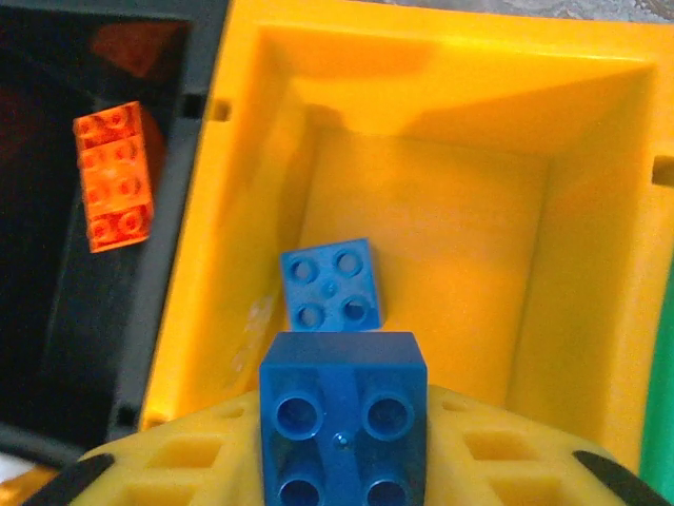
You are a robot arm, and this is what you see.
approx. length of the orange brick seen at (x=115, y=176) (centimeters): 6.3
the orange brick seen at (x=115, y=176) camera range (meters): 0.184
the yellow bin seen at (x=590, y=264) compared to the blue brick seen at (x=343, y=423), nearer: blue brick
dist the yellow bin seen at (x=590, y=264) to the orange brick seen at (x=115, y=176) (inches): 7.4
